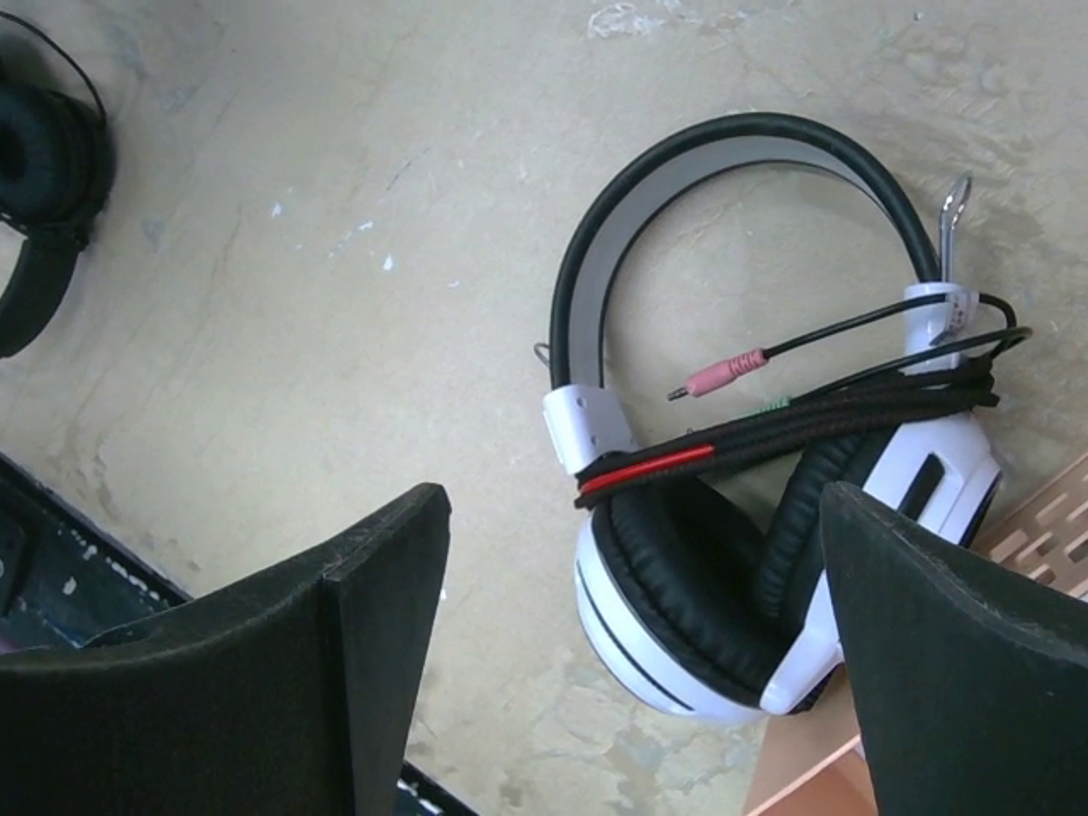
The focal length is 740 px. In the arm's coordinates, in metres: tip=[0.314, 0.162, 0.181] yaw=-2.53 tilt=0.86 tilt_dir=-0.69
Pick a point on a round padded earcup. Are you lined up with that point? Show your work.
Round padded earcup: at (679, 543)
Spot straight below the gripper: (724, 443)
Offset right in the image ≈ -0.013 m
Offset up in the image ≈ -0.032 m
Image right, in the arm's axes = (cos(yaw), sin(yaw)) = (cos(-2.53), sin(-2.53)) = (-0.819, -0.574)
Image up, in the arm's axes = (-sin(yaw), cos(yaw)) = (0.574, -0.819)
Move = offset right * image right + offset up * image up = -0.013 * (-0.819, -0.574) + (-0.032) * (0.574, -0.819) = (-0.008, 0.034) m
New position = tip + move = (0.314, 0.162) + (-0.008, 0.034) = (0.306, 0.196) m
Length of the move = sqrt((-0.008)^2 + 0.034^2) = 0.035 m
Lined up (within 0.02 m)? 0.035 >= 0.02, so no
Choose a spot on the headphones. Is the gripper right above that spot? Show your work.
Headphones: at (704, 604)
Spot straight below the gripper: (724, 443)
Offset right in the image ≈ -0.002 m
Offset up in the image ≈ -0.048 m
Image right, in the arm's axes = (cos(yaw), sin(yaw)) = (cos(-2.53), sin(-2.53)) = (-0.819, -0.574)
Image up, in the arm's axes = (-sin(yaw), cos(yaw)) = (0.574, -0.819)
Move = offset right * image right + offset up * image up = -0.002 * (-0.819, -0.574) + (-0.048) * (0.574, -0.819) = (-0.026, 0.040) m
New position = tip + move = (0.314, 0.162) + (-0.026, 0.040) = (0.288, 0.202) m
Length of the move = sqrt((-0.026)^2 + 0.040^2) = 0.048 m
Lined up (within 0.02 m)? 0.048 >= 0.02, so no
